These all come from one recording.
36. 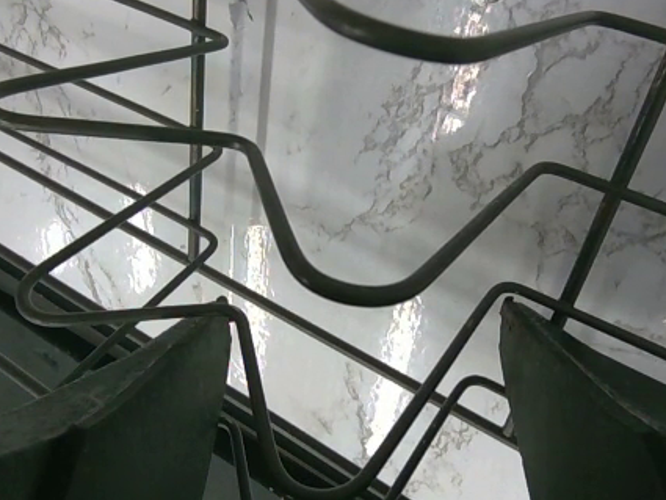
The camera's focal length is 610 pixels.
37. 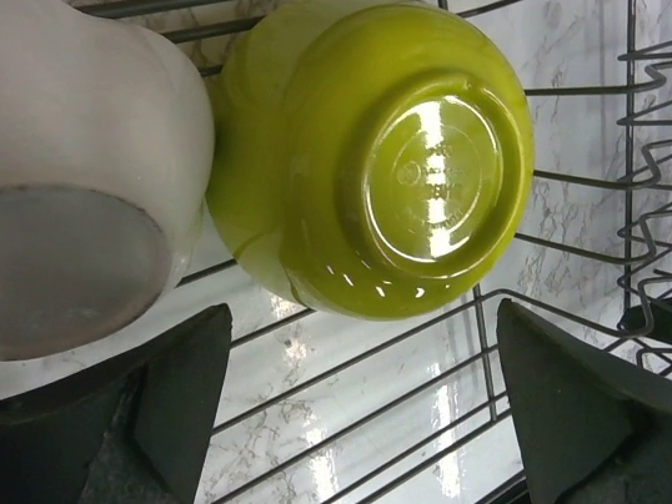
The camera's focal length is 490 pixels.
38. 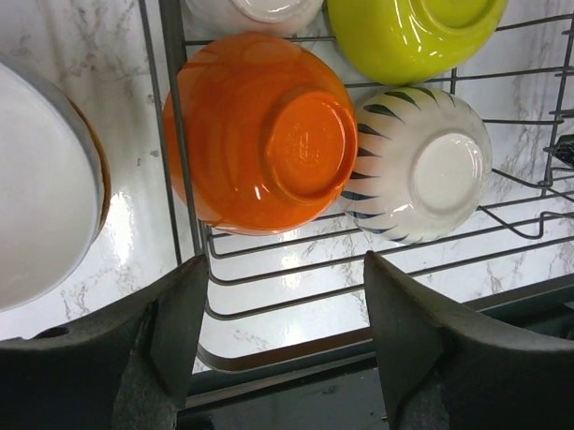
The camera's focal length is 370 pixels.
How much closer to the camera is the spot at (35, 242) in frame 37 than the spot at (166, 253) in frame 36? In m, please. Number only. 0.14
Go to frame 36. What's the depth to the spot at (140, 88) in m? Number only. 0.21
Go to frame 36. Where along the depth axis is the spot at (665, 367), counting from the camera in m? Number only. 0.15
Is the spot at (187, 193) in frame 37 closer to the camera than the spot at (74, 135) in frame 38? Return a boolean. True
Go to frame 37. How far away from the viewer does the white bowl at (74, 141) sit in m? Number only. 0.09
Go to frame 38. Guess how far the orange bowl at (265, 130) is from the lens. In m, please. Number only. 0.16
